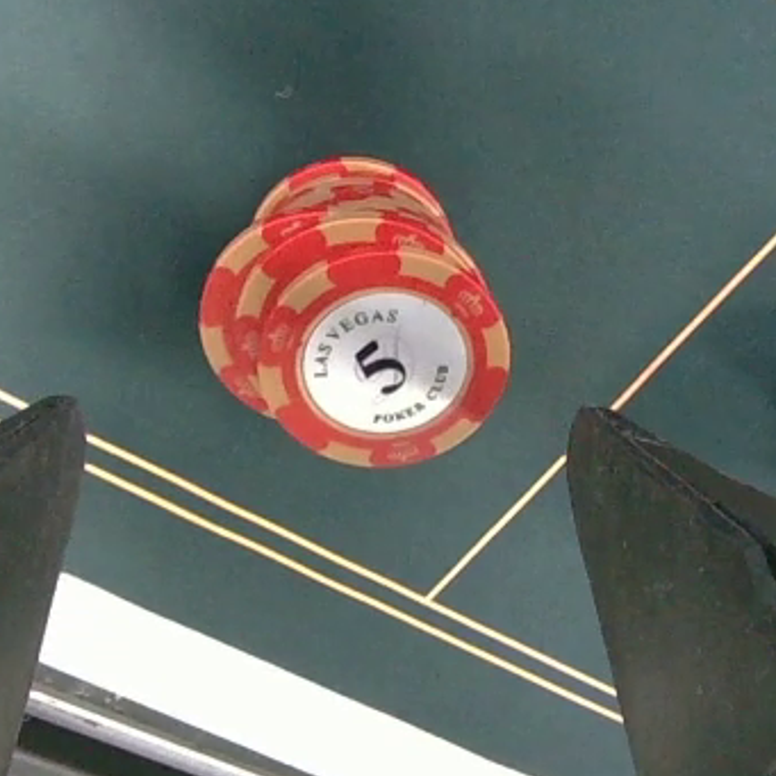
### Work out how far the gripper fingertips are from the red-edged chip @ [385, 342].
1.9 centimetres.

